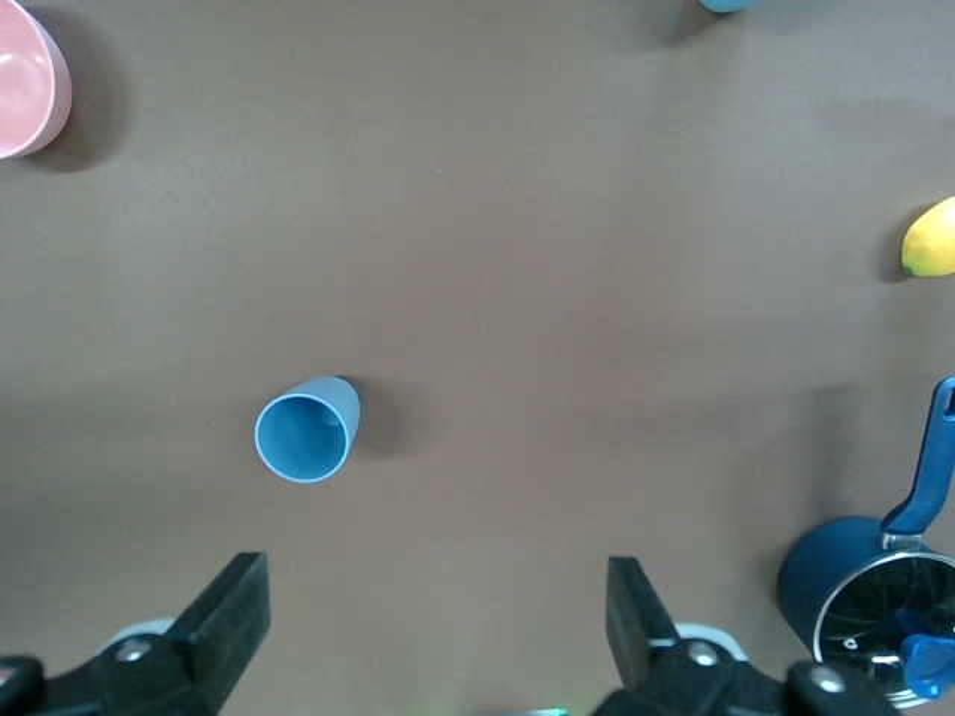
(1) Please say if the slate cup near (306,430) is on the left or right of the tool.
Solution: Left.
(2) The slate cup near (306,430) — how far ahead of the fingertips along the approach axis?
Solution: Around 15.0 in.
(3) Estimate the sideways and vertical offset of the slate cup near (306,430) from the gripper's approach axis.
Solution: 5.9 in left and 2.0 in down.
